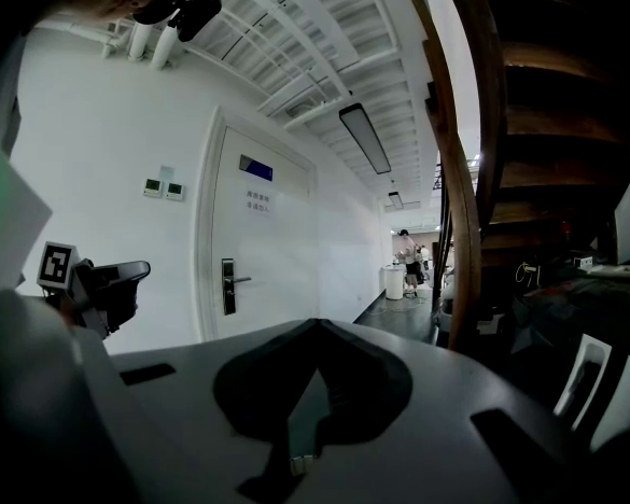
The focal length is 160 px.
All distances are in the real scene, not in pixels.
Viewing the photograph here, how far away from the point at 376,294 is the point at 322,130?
10.822 ft

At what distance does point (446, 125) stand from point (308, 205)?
132.1 cm

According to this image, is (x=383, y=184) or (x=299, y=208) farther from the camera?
(x=383, y=184)

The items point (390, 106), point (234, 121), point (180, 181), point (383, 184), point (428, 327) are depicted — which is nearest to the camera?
point (180, 181)

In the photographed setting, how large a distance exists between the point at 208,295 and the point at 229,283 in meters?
0.14

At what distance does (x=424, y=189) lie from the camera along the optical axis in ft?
9.59

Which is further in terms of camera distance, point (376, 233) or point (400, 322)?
point (376, 233)

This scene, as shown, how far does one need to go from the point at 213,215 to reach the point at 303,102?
1315mm

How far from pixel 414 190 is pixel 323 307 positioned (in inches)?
131.00

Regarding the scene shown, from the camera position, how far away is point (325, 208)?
1.80 metres

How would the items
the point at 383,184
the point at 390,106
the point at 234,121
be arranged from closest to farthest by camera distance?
the point at 234,121, the point at 390,106, the point at 383,184

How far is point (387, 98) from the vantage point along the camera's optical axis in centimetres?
105.4

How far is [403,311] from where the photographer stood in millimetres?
2773

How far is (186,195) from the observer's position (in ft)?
2.25

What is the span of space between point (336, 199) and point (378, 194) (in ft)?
7.06

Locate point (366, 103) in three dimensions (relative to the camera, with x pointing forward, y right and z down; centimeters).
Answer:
(115.6, 48.5, -140.8)

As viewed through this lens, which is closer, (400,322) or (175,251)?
(175,251)

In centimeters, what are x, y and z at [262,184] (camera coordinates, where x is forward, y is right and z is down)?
(109.0, -38.5, -48.4)

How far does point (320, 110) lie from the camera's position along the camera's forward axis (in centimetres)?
104.4

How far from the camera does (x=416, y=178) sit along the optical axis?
2.62 metres

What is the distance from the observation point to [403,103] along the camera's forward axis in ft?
3.54

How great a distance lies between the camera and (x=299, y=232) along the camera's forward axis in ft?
4.67

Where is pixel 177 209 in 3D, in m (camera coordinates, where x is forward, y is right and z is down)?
(0.652, -0.686, -0.202)
